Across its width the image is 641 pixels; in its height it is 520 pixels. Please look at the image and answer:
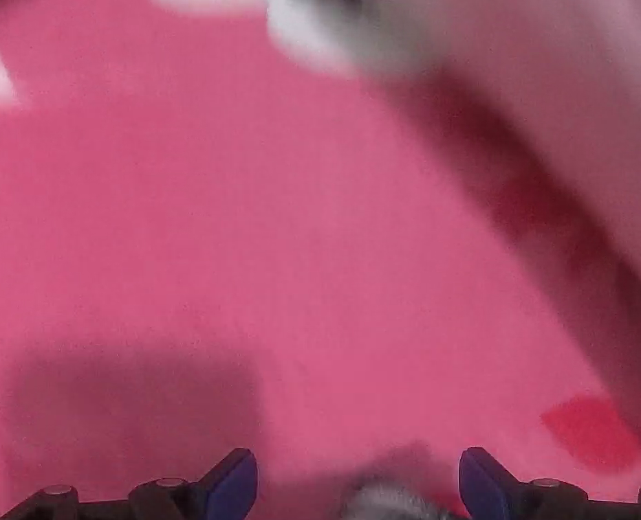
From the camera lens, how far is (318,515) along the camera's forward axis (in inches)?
6.67

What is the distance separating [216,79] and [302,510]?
20.1cm

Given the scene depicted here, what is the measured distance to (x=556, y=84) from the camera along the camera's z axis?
0.15 meters

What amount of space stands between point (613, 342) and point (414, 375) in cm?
11.0

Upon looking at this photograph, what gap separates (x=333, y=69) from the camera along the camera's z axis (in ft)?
0.86

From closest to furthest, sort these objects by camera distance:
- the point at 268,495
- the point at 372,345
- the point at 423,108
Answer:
the point at 268,495 < the point at 372,345 < the point at 423,108

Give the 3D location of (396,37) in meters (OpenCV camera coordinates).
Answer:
(0.036, -0.113, 0.239)

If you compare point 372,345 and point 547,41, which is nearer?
point 547,41

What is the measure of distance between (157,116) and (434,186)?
0.444ft

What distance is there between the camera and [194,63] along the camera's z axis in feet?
0.81

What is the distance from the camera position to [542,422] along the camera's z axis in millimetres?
202

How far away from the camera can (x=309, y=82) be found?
0.836 feet

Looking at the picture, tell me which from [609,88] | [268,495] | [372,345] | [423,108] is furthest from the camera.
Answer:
[423,108]

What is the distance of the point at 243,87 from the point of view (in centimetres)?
24.5

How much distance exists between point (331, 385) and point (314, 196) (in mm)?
84

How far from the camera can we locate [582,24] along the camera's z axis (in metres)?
0.13

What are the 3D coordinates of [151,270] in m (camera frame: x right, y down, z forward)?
(-0.067, 0.003, 0.197)

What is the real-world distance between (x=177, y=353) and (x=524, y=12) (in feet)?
0.56

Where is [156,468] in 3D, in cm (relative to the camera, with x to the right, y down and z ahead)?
(-6.0, 7.2, 16.6)

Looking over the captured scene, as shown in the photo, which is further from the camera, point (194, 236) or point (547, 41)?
point (194, 236)

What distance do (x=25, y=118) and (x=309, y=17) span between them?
6.46 inches

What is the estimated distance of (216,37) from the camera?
0.844 ft

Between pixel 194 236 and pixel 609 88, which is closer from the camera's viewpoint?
pixel 609 88
